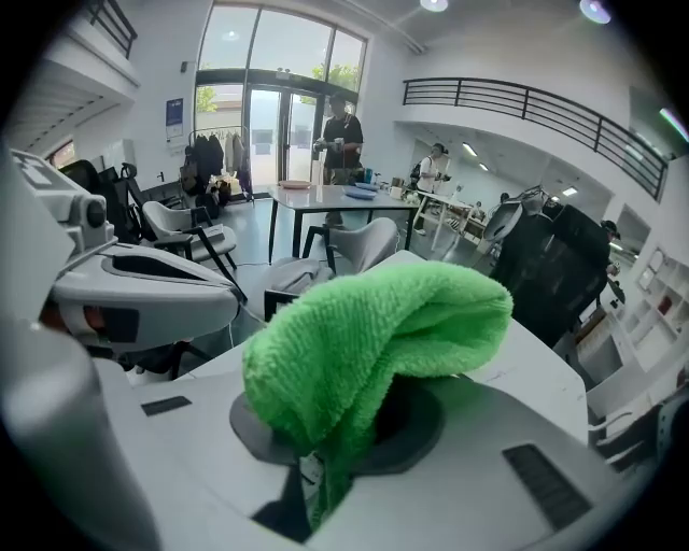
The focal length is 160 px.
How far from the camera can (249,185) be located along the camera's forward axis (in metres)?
2.79

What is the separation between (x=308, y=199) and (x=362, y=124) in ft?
12.65

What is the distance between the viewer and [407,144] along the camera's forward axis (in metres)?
3.96

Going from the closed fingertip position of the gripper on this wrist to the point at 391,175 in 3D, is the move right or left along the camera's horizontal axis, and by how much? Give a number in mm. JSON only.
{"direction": "right", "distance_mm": 1459}

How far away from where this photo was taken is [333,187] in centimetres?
127.5

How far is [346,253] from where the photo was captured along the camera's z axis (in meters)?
0.80

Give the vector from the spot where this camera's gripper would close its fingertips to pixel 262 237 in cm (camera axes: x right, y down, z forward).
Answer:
(-105.8, -53.3, 187.9)

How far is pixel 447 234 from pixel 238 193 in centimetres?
447.6

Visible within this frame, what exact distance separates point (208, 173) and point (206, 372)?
11.110 feet

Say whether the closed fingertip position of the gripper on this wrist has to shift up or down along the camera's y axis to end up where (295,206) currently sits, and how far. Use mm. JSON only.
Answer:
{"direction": "up", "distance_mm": 396}

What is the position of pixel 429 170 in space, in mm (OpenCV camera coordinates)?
(1380, -1663, 2186)

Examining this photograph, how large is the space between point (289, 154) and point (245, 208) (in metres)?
1.57

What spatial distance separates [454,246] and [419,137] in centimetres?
398.5

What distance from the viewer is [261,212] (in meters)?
2.65

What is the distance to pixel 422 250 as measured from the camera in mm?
2316

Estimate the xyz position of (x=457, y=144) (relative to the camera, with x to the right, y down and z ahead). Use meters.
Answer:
(3.210, -3.647, 3.306)

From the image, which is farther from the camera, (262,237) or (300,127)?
(300,127)

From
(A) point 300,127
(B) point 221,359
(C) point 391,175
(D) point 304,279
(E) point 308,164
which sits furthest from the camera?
(C) point 391,175

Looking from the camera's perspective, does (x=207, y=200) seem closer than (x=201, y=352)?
No

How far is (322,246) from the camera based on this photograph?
194.0 centimetres

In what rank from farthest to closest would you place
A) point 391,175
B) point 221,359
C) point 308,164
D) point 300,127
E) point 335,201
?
point 391,175, point 308,164, point 300,127, point 335,201, point 221,359

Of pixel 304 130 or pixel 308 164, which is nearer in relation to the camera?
pixel 304 130

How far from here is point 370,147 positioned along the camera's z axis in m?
3.54

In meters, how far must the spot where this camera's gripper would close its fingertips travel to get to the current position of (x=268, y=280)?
0.67

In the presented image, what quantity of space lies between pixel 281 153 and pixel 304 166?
24.21 inches

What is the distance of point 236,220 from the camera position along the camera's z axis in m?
2.33

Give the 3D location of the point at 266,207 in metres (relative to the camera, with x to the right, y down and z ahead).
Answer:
(-1.513, -1.315, 2.909)
